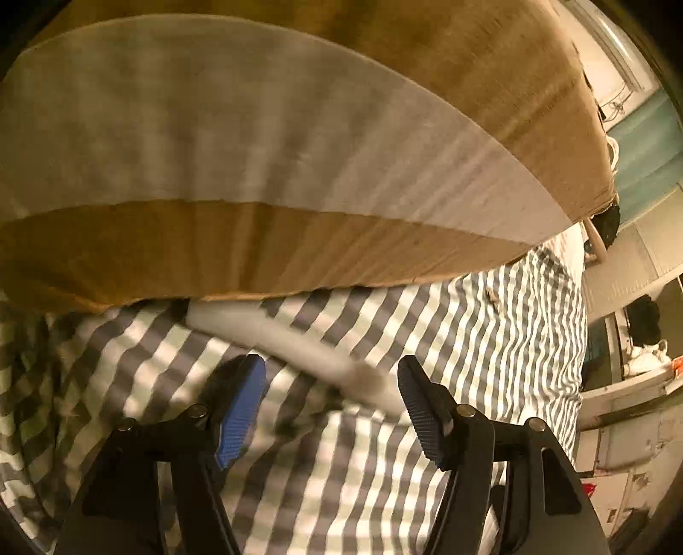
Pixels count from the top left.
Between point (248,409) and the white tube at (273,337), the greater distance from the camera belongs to the white tube at (273,337).
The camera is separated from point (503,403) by 17.4 cm.
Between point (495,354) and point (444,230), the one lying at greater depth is point (495,354).
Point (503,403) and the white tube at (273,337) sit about 19.8 cm from each other.
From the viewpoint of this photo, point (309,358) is 12.0 cm away.
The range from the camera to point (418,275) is 11.4 cm.
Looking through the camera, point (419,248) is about 7.8 cm away.
